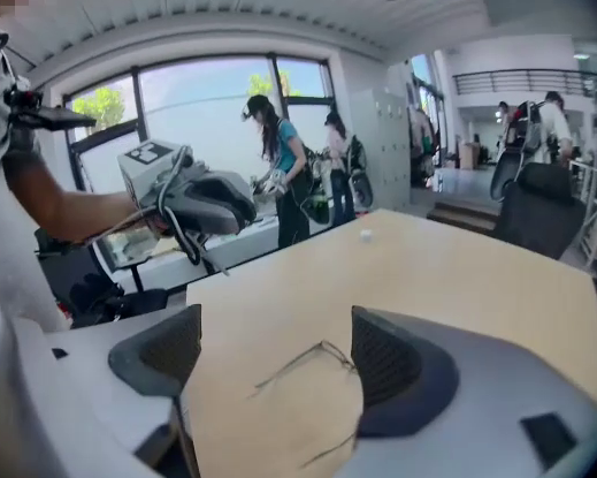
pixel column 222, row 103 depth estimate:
1.54 metres
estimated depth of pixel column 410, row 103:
2.65 metres
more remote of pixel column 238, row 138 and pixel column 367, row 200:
Pixel column 367, row 200
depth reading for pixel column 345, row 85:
1.88 metres
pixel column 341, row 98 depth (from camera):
2.04 metres
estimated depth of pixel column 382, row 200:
2.29 metres
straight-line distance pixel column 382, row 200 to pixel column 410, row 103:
2.46 metres
